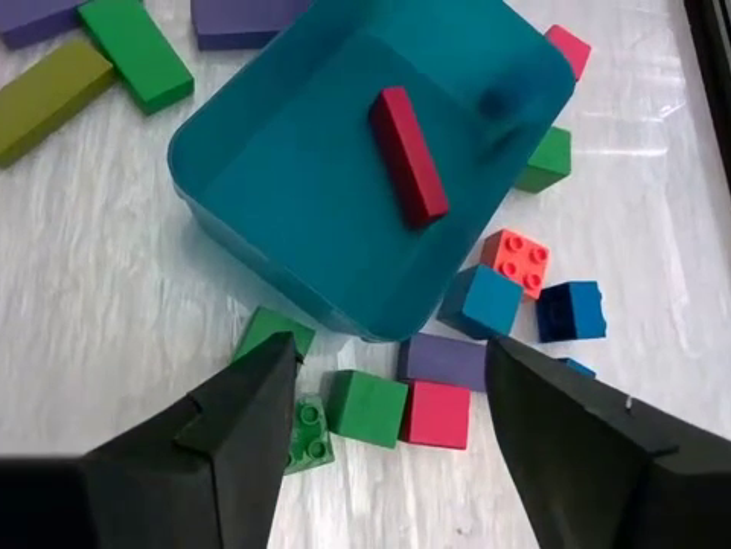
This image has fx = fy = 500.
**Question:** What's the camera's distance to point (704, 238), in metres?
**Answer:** 0.362 m

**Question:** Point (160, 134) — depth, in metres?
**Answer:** 0.258 m

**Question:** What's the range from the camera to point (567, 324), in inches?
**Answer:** 11.1 in

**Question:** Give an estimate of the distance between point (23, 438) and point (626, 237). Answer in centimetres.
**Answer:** 36.5 cm

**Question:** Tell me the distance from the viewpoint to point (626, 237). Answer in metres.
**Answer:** 0.341 m

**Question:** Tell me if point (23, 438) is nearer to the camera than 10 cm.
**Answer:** no

